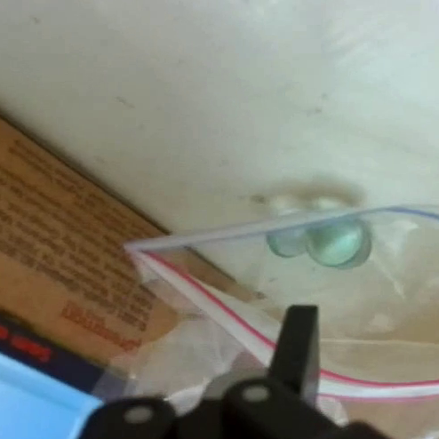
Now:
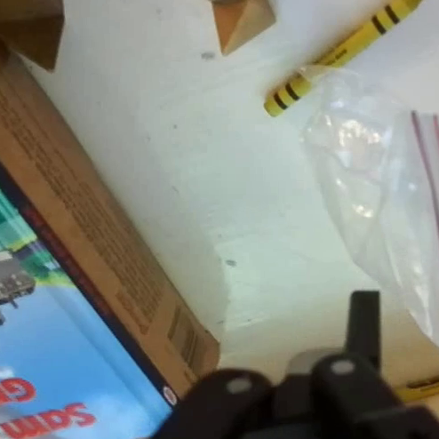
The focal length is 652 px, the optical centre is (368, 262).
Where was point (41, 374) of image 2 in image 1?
[8, 437]
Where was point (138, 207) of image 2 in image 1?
[81, 142]
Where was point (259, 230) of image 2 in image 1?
[289, 144]
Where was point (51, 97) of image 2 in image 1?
out of view
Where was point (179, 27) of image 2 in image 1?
out of view
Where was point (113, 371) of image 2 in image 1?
hidden
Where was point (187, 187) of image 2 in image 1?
[144, 95]
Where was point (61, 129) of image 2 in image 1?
out of view
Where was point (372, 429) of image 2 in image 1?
on the gripper
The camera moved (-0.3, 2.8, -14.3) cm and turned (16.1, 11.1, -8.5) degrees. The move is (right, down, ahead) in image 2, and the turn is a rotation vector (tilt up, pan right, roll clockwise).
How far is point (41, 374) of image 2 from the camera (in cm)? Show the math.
In image 1: (8, 437)
Lens distortion: small
With the camera's turn undone = (8, 437) rotated by (-16.1, -11.1, 8.5) degrees = (-289, 617)
Shift in x = -289 - 41 = -330 px
Pixels from centre = -289 - 368 = -657 px
Depth = (focal length * move right - pixels from centre * move ahead) / shift = (652 * (-0.3) - (-657) * (-14.3)) / (-330) = (-195.6 - 9395.1) / (-330) = -9590.7 / (-330) = 29.1 cm
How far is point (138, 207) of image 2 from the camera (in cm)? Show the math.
In image 1: (81, 142)
Lens distortion: small
With the camera's turn undone = (81, 142) rotated by (-16.1, -11.1, 8.5) degrees = (-68, 269)
Shift in x = -68 - 138 = -206 px
Pixels from centre = -68 - 368 = -436 px
Depth = (focal length * move right - pixels from centre * move ahead) / shift = (652 * (-0.3) - (-436) * (-14.3)) / (-206) = (-195.6 - 6234.8) / (-206) = -6430.4 / (-206) = 31.2 cm
